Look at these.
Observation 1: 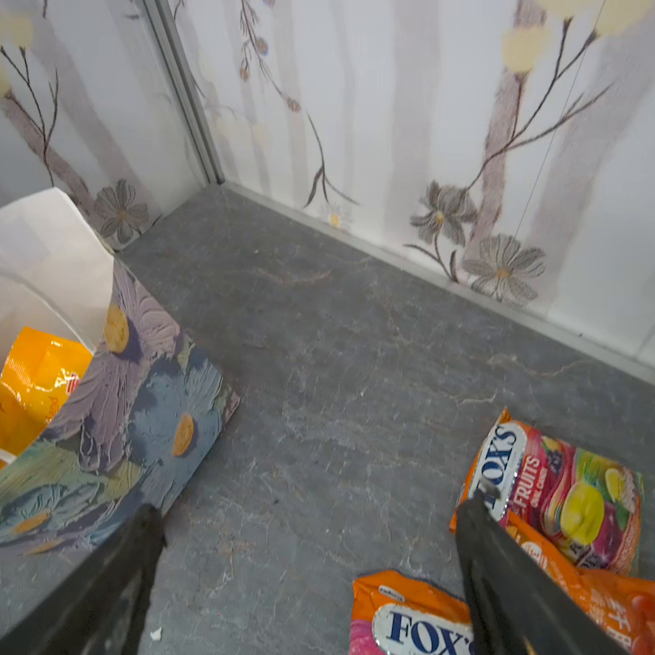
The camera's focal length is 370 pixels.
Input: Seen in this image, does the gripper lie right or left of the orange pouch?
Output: left
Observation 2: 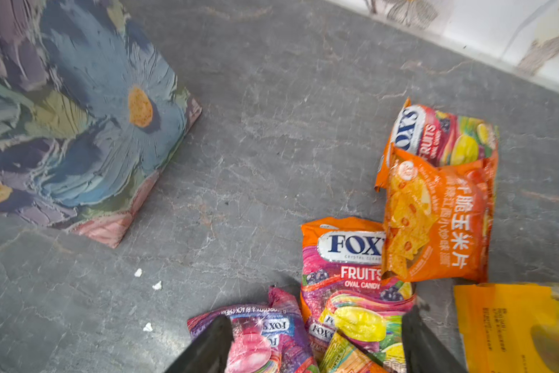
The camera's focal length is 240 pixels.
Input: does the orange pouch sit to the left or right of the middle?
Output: right
